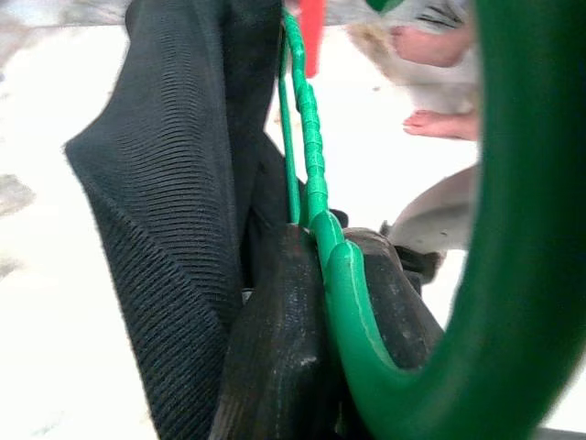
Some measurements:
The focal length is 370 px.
Which is more close to camera, pixel (193, 383) or pixel (59, 410)?
pixel (193, 383)
When you look at this picture and think about how far things are from the camera, which would you say is nearer, pixel (95, 415) or pixel (266, 27)?
pixel (266, 27)
what is distance of pixel (166, 95) to the camera
11.1 cm
